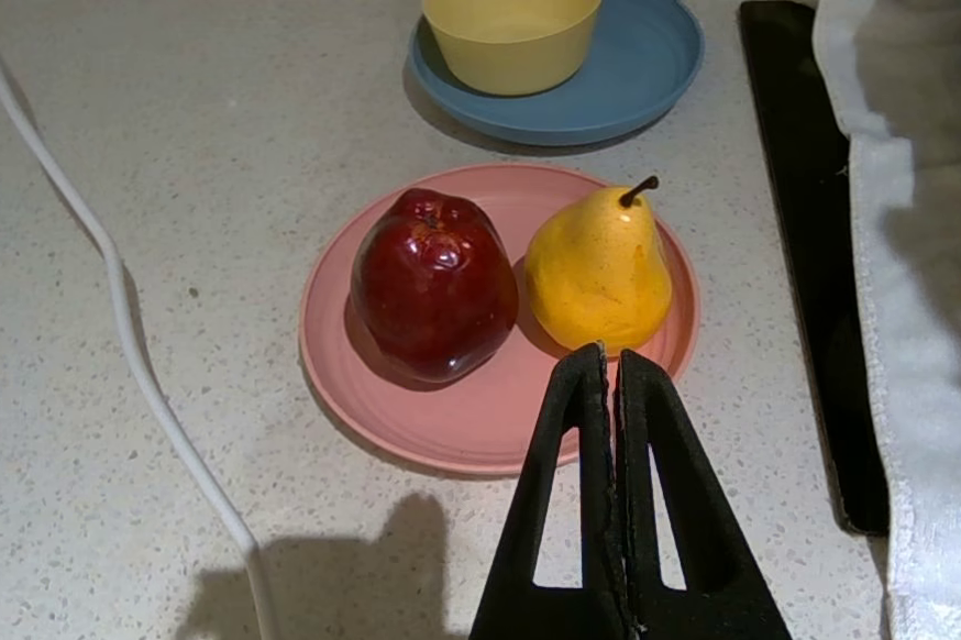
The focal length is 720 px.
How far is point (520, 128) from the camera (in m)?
0.403
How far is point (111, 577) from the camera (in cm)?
28.1
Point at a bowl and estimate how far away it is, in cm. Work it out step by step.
Position in the image: (512, 42)
Endpoints: (439, 47), (588, 47)
Size in pixels = 588 - 439 = 149 px
Actual size ≈ 9.0 cm
Distance from the camera = focal length * actual size / size in pixels = 720 * 9.0 / 149 = 43.5 cm
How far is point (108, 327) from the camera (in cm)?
34.6
